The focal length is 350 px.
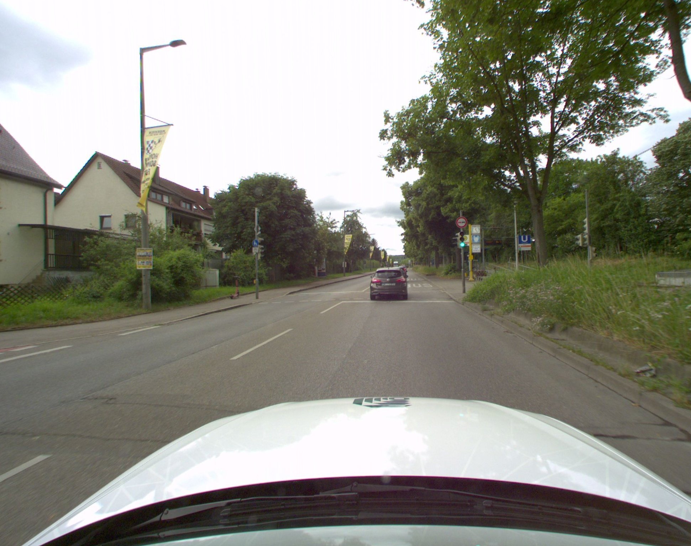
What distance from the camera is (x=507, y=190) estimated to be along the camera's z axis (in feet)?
39.7

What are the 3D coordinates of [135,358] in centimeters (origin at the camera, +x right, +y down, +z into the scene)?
(-376, 152, 668)

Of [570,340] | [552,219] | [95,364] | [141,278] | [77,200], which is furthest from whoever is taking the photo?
[552,219]

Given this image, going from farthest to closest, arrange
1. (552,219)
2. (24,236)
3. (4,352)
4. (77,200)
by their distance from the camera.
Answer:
(552,219) > (77,200) > (24,236) > (4,352)

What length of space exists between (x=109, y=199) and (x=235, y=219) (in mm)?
12168

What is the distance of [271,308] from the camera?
14.9 metres

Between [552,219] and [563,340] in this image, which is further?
[552,219]

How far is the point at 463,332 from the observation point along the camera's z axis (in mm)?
7815

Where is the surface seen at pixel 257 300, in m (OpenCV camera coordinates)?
(-4.73, 1.48, 19.65)

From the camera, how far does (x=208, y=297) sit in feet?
63.3

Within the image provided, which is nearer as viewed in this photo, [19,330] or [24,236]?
[19,330]

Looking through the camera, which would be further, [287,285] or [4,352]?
[287,285]

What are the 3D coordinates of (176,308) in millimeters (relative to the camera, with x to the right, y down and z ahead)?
(-7462, 1539, 16283)

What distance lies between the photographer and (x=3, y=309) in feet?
41.3

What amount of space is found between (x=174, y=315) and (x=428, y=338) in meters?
10.5

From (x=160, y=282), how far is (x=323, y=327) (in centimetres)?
1009

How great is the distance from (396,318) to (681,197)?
29.8 m

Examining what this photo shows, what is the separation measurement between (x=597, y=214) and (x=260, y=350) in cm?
3887

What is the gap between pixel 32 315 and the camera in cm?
1198

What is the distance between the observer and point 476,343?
6.65 metres

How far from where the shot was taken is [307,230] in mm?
30421

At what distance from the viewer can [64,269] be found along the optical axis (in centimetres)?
2622

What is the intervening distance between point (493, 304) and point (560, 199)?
1652 inches
